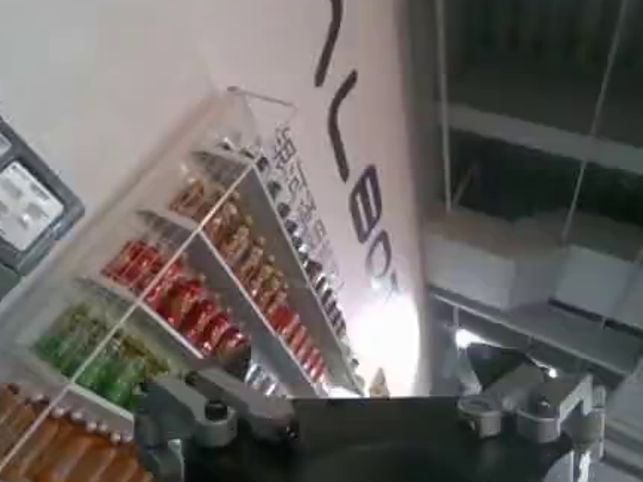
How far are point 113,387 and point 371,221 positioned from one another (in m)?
2.41

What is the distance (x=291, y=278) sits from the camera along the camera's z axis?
2.56m

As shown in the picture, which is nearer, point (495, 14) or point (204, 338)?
point (204, 338)

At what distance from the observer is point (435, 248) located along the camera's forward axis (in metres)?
5.04

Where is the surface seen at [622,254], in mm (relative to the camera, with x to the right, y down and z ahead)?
(2641, 117, 4186)

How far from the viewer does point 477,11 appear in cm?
373.7

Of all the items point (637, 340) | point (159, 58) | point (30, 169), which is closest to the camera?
point (30, 169)

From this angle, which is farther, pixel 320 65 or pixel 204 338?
pixel 320 65

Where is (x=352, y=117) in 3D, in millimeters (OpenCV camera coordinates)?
(195, -764, 3046)

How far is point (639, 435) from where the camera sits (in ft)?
19.93

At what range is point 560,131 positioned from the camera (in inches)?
133.48

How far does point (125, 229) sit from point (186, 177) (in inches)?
11.98

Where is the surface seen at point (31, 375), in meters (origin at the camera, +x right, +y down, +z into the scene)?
(-0.949, 0.442, 1.639)

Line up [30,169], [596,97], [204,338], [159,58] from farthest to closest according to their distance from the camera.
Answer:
1. [596,97]
2. [204,338]
3. [159,58]
4. [30,169]

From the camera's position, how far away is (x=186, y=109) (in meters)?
1.94

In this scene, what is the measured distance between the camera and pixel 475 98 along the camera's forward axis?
3.74 metres

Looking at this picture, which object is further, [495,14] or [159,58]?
[495,14]

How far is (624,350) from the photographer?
5.21 metres

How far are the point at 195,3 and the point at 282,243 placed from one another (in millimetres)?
1041

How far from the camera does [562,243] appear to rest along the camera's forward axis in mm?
4409

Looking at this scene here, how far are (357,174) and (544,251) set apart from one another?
2.16 metres

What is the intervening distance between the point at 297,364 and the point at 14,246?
228.7 centimetres

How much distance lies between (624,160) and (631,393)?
3406 mm
